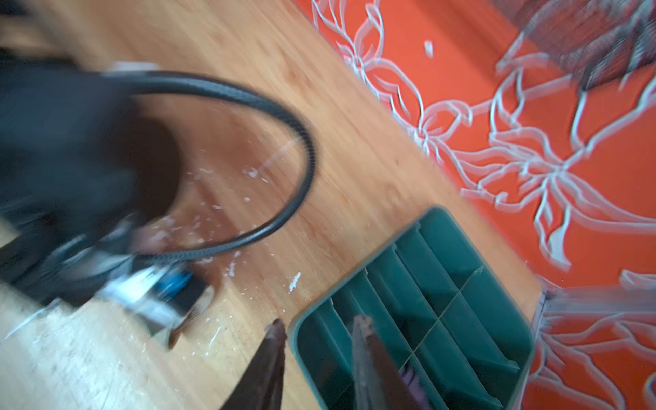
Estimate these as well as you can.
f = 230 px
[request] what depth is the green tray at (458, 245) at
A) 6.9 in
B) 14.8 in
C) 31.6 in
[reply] B) 14.8 in
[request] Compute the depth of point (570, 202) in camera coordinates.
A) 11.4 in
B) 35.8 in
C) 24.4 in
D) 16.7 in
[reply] D) 16.7 in
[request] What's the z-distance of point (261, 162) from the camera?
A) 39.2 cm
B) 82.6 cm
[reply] A) 39.2 cm
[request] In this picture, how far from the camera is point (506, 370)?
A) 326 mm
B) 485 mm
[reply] A) 326 mm
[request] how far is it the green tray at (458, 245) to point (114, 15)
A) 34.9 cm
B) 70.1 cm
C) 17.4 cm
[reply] B) 70.1 cm
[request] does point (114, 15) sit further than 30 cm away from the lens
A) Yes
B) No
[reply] A) Yes
